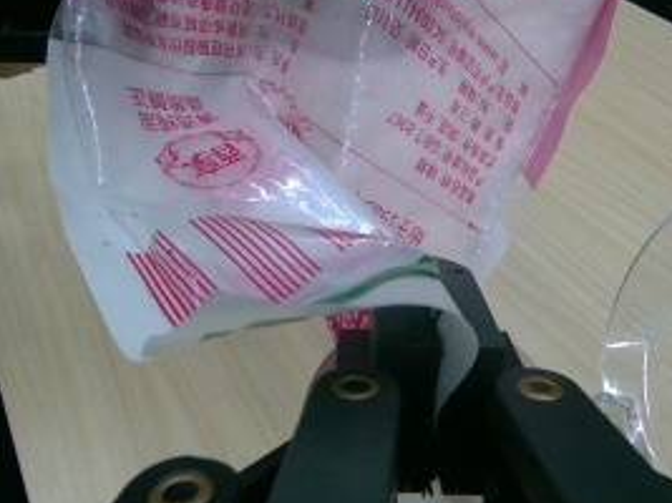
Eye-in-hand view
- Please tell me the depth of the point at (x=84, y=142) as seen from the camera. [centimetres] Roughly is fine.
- Approximately 10 centimetres.
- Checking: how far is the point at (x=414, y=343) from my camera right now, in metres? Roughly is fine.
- Approximately 0.09 metres.
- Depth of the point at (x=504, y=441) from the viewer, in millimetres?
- Approximately 71 millimetres.
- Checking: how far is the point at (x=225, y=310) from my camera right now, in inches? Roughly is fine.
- Approximately 4 inches.
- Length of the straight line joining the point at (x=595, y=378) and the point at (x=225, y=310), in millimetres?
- Approximately 237 millimetres.
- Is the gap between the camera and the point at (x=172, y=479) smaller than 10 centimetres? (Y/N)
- Y.
